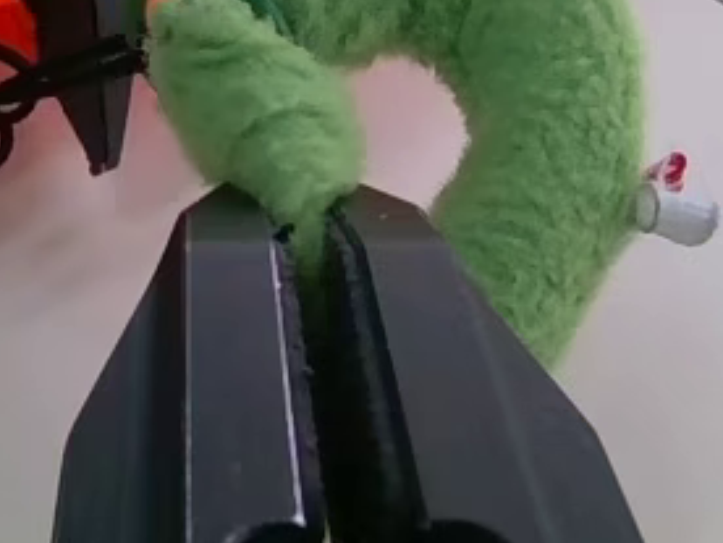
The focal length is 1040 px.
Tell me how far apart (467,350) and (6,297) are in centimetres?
12.2

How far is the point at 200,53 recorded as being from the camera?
97 mm

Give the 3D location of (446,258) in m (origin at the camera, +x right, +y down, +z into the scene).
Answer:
(0.006, -0.001, 0.080)

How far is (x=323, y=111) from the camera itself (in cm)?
9.6

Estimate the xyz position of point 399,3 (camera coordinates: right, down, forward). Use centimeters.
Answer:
(0.4, -2.9, 11.4)

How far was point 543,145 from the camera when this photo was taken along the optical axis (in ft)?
0.36

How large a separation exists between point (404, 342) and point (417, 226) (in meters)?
0.02

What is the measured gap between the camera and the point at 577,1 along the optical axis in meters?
0.11

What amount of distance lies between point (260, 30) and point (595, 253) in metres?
0.04

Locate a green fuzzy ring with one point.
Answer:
[462, 30]

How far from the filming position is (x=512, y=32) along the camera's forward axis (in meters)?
0.11

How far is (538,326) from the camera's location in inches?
4.33

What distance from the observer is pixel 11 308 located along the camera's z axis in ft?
0.56

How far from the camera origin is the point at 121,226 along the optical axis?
189 millimetres
